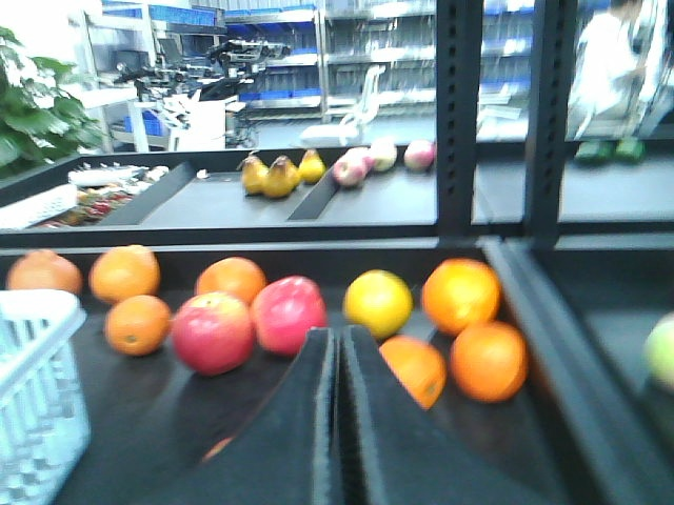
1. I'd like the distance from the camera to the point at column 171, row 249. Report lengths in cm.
83.6 centimetres
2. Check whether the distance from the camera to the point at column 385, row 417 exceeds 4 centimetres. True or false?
true
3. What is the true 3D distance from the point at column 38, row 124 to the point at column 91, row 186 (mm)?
947 millimetres
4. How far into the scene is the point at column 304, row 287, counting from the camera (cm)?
63.0 centimetres
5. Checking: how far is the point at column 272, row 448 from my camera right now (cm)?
7.2 centimetres
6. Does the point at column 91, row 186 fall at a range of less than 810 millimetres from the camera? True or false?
false
